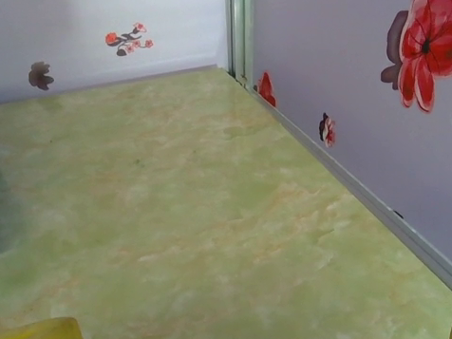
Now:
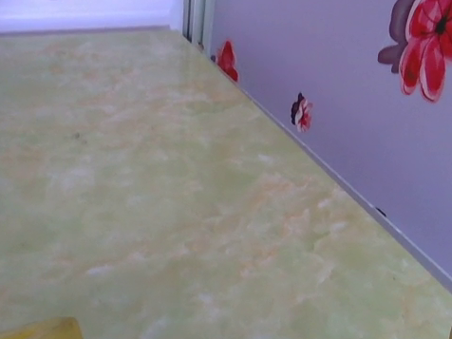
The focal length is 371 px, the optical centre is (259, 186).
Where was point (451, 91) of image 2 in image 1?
[440, 102]
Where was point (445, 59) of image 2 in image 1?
[433, 74]
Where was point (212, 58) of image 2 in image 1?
[254, 88]
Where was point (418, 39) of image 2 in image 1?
[409, 59]
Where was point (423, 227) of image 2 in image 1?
[433, 226]
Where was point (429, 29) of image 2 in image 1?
[417, 50]
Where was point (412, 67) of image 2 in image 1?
[408, 84]
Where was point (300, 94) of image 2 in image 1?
[324, 114]
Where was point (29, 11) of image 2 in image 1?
[107, 67]
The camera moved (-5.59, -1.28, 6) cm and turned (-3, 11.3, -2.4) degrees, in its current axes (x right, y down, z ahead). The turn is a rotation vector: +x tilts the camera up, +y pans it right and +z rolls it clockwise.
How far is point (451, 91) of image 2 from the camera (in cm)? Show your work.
Same point in image 1: (440, 102)
Lens distortion: small
With the camera's turn undone = (440, 102) rotated by (3, -11.3, 2.4) degrees = (361, 94)
Parallax in x = 361 - 451 = -90 px
Pixels from centre = 361 - 259 = 102 px
Depth = (focal length * move right - pixels from centre * move ahead) / parallax = (371 * (-5.59) - 102 * 6) / (-90) = (-2073.89 - 612) / (-90) = -2685.89 / (-90) = 29.8 cm
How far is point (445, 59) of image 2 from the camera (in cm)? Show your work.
Same point in image 1: (433, 74)
Lens distortion: small
With the camera's turn undone = (433, 74) rotated by (3, -11.3, 2.4) degrees = (357, 67)
Parallax in x = 357 - 445 = -88 px
Pixels from centre = 357 - 259 = 98 px
Depth = (focal length * move right - pixels from centre * move ahead) / parallax = (371 * (-5.59) - 98 * 6) / (-88) = (-2073.89 - 588) / (-88) = -2661.89 / (-88) = 30.2 cm
